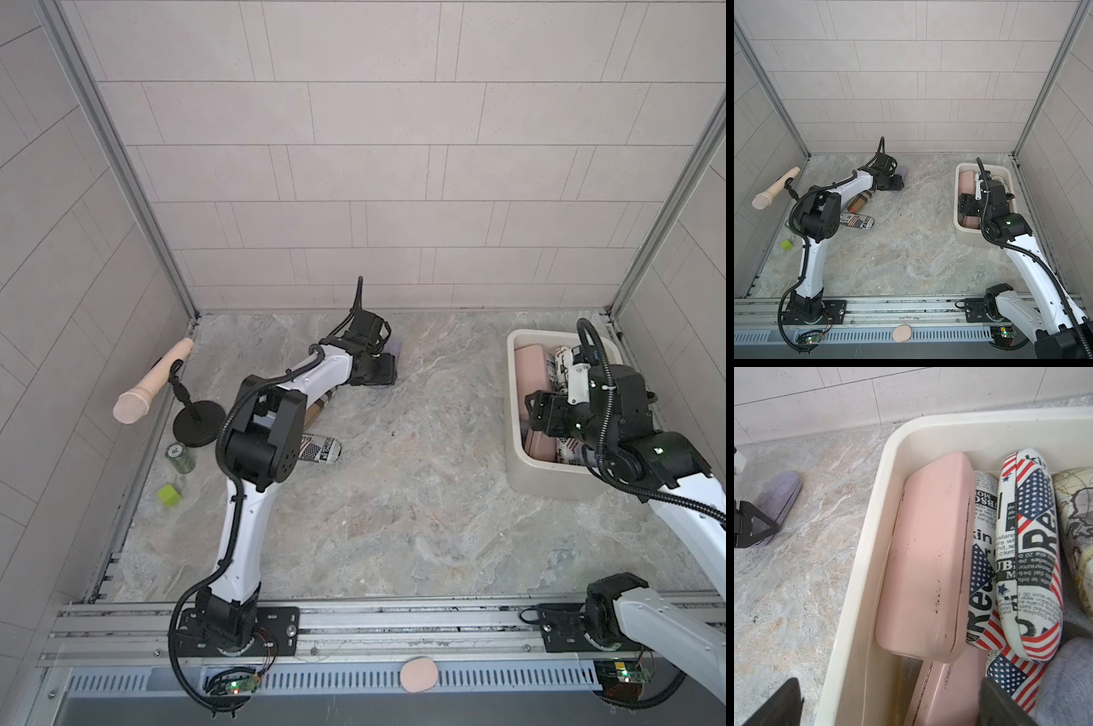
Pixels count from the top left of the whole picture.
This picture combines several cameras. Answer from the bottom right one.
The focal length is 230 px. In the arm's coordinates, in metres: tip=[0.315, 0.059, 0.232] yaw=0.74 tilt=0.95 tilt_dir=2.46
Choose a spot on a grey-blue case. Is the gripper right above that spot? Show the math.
Grey-blue case: pixel (1077, 691)
Going straight down, the gripper lands at: (917, 685)
Offset right in the image ≈ 0.100 m
Offset up in the image ≈ -0.002 m
Image right, in the arm's axes = (cos(yaw), sin(yaw)) = (cos(0.74), sin(0.74)) = (0.738, 0.674)
Image up, in the arm's axes = (-sin(yaw), cos(yaw)) = (-0.674, 0.738)
Move = offset right * image right + offset up * image up = 0.100 * (0.738, 0.674) + (-0.002) * (-0.674, 0.738) = (0.075, 0.066) m
New position = tip + move = (0.315, 0.059) + (0.075, 0.066) = (0.390, 0.125) m
Distance to move = sqrt(0.075^2 + 0.066^2) = 0.100 m
Lined up (within 0.02 m)? 0.100 >= 0.02, so no
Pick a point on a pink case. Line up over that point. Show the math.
Pink case: pixel (927, 560)
Going straight down, the gripper lands at: (917, 685)
Offset right in the image ≈ 0.020 m
Offset up in the image ≈ 0.078 m
Image right, in the arm's axes = (cos(yaw), sin(yaw)) = (cos(0.74), sin(0.74)) = (0.738, 0.674)
Image up, in the arm's axes = (-sin(yaw), cos(yaw)) = (-0.674, 0.738)
Move = offset right * image right + offset up * image up = 0.020 * (0.738, 0.674) + 0.078 * (-0.674, 0.738) = (-0.038, 0.071) m
New position = tip + move = (0.315, 0.059) + (-0.038, 0.071) = (0.277, 0.130) m
Distance to move = sqrt((-0.038)^2 + 0.071^2) = 0.081 m
Lined up already (within 0.02 m)? 0.081 >= 0.02, so no
